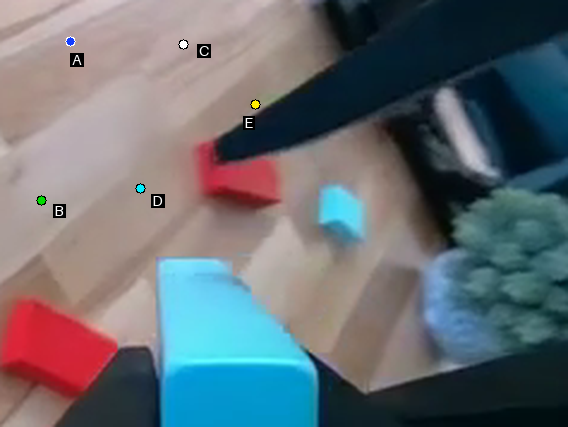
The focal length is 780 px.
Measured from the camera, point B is 34 cm away.
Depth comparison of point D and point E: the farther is point E.
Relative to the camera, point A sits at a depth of 39 cm.
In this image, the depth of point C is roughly 47 cm.
